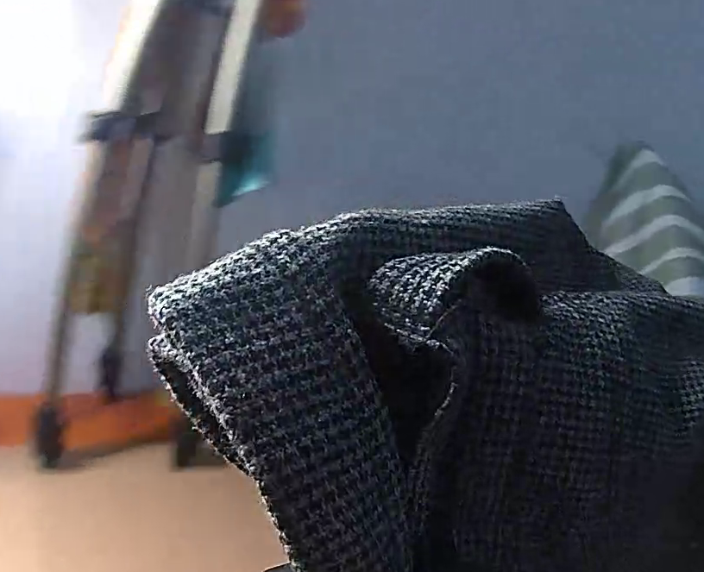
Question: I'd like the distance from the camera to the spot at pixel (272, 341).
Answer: Approx. 7.4 cm.

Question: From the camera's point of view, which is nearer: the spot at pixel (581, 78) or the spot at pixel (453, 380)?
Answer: The spot at pixel (453, 380).

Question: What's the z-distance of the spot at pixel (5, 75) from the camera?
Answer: Approx. 31.5 cm.

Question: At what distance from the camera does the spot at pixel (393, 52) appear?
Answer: Approx. 47.1 cm.

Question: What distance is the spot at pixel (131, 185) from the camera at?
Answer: Approx. 38.2 cm.

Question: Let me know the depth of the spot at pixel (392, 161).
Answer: Approx. 52.0 cm.

